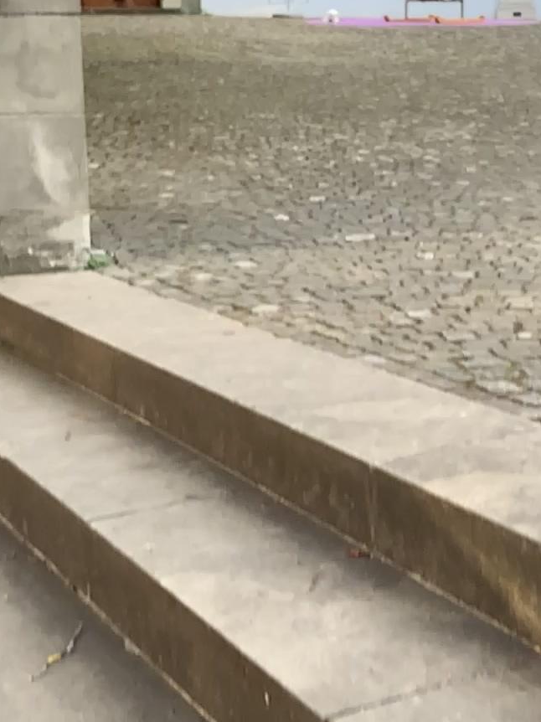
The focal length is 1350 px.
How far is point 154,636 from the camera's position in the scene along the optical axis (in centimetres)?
209

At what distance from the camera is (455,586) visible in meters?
1.95

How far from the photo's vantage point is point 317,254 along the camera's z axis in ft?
13.0

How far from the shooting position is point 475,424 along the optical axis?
2.19m

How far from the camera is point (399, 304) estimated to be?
3446 mm

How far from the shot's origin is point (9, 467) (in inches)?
106

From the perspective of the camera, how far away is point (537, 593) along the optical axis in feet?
5.96

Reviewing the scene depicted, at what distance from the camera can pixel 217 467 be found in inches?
102

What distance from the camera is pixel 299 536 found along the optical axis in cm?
221
